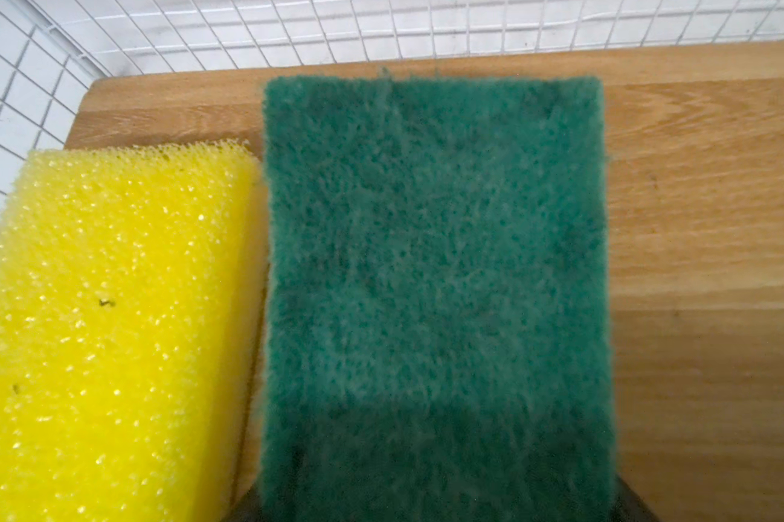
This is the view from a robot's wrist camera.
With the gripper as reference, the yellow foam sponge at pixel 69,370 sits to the left.
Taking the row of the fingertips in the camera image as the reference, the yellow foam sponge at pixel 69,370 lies above it.
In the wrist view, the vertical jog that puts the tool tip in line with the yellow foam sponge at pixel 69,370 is 0.7 in up.
